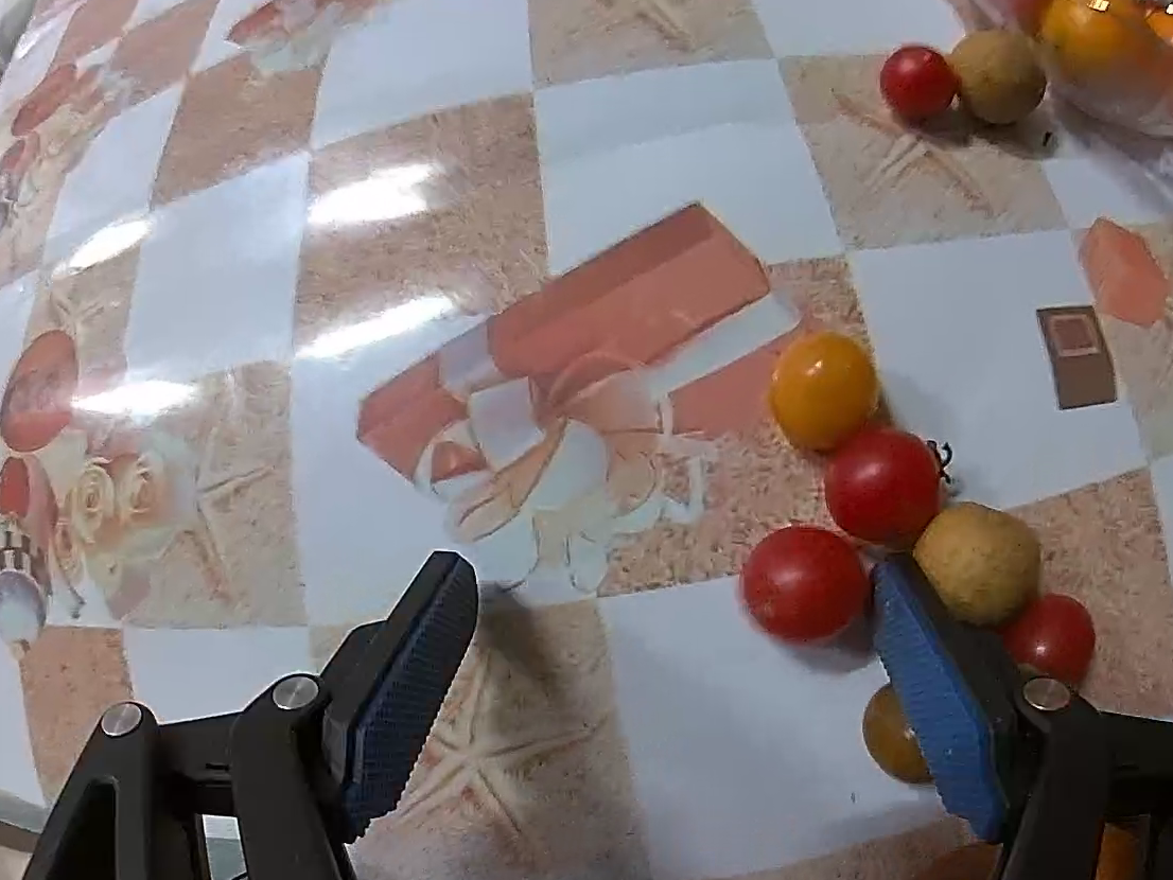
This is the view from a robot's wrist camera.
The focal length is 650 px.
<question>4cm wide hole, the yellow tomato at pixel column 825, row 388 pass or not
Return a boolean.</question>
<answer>true</answer>
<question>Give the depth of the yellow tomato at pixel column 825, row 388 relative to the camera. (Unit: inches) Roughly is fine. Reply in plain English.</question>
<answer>From where the picture was taken, the yellow tomato at pixel column 825, row 388 is about 5in away.</answer>
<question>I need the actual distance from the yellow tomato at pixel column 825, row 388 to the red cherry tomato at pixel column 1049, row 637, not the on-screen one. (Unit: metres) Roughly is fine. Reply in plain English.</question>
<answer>The yellow tomato at pixel column 825, row 388 and the red cherry tomato at pixel column 1049, row 637 are 0.06m apart.</answer>
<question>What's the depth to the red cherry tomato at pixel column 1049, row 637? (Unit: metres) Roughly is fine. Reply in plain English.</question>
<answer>Measured from the camera, the red cherry tomato at pixel column 1049, row 637 is 0.10m away.</answer>
